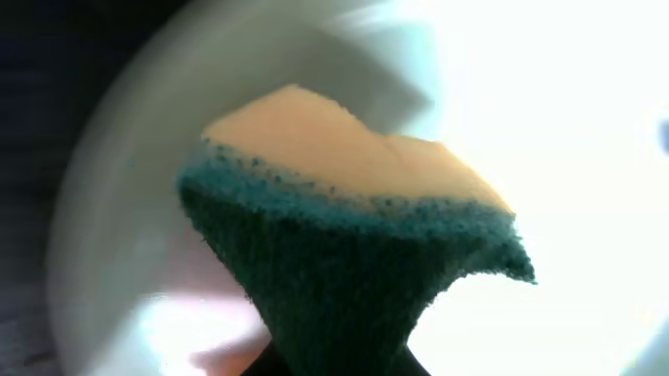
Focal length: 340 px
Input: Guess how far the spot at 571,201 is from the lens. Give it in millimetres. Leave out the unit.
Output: 104
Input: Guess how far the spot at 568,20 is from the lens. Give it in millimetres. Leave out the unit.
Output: 86
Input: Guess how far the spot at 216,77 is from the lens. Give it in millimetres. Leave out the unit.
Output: 82
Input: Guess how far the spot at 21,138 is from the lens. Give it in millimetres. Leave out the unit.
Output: 80
